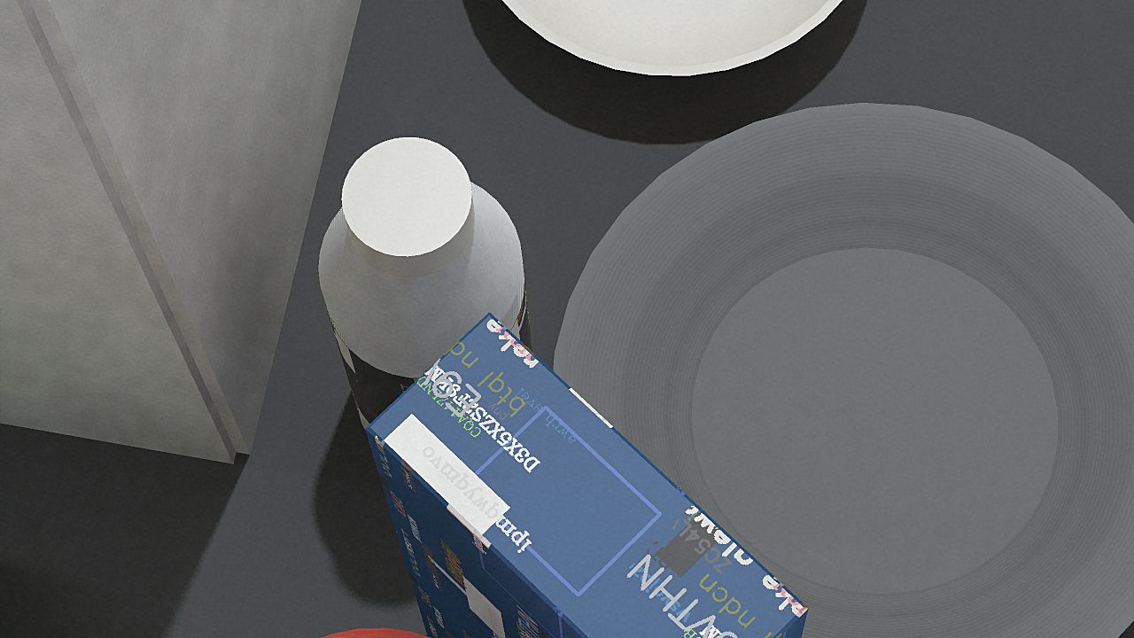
Between the spot at (368,214) and the plate at (882,369), the one more in the foreground is the spot at (368,214).
Comparing the spot at (321,128) and the bottle at (415,268), the smaller distance from the camera belongs to the bottle at (415,268).
Along the camera's viewing axis, the spot at (219,108) is 23.8 inches out.
In camera coordinates, the spot at (1097,544) has a depth of 26.8 inches.
Along the camera's viewing axis, the spot at (383,526) is 27.5 inches out.
The real-world distance between the bottle at (415,268) and the plate at (882,369) is approximately 6.8 inches.
